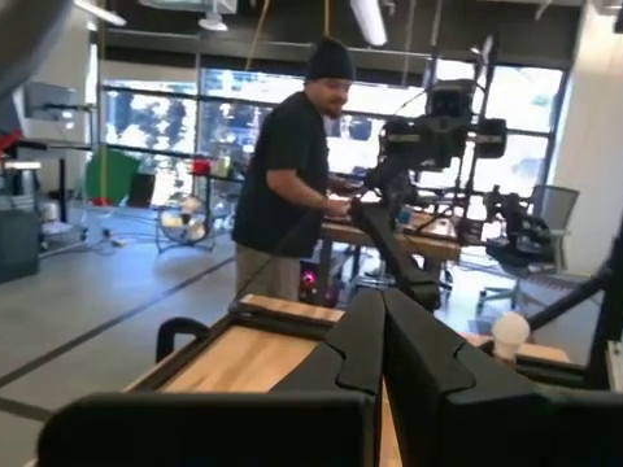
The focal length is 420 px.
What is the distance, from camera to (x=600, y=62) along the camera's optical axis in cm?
395.9

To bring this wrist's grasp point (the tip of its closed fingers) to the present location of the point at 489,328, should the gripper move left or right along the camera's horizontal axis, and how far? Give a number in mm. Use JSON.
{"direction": "right", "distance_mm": 1358}

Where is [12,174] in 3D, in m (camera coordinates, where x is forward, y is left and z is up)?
(3.782, 2.553, 0.505)

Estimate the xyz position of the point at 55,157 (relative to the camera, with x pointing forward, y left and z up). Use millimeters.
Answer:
(4378, 2547, 757)

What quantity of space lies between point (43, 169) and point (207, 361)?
4401mm

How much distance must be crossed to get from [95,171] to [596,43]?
5.601 meters

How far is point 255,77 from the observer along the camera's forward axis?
16.337 ft

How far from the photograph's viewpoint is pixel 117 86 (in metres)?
5.247

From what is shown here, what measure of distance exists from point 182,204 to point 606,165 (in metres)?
4.512

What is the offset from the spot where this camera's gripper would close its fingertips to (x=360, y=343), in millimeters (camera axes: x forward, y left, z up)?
(-35, 10, 1)

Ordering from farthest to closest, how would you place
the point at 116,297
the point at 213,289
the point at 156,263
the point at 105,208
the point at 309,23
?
the point at 105,208 → the point at 309,23 → the point at 156,263 → the point at 213,289 → the point at 116,297

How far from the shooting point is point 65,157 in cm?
447.2

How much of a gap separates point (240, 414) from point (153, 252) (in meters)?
4.668

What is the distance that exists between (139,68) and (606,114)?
526.4cm

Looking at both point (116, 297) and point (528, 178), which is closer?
point (116, 297)

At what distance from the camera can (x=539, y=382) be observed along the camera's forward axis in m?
0.766

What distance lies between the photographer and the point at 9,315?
2.809 metres

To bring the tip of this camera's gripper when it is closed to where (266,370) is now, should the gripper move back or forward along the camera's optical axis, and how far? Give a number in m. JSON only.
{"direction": "forward", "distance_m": 0.634}

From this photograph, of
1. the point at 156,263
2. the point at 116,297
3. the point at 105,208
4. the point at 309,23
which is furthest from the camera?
the point at 105,208

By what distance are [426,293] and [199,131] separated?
189.77 inches

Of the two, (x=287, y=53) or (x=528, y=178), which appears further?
(x=287, y=53)

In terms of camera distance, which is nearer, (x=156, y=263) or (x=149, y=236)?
(x=156, y=263)

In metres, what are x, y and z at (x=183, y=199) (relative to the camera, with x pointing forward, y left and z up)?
(4.838, 1.422, 0.384)

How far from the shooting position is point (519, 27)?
165.49 inches

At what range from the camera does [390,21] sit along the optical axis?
4.593 meters

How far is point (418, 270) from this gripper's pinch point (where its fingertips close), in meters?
0.755

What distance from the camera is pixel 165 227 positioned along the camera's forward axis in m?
4.736
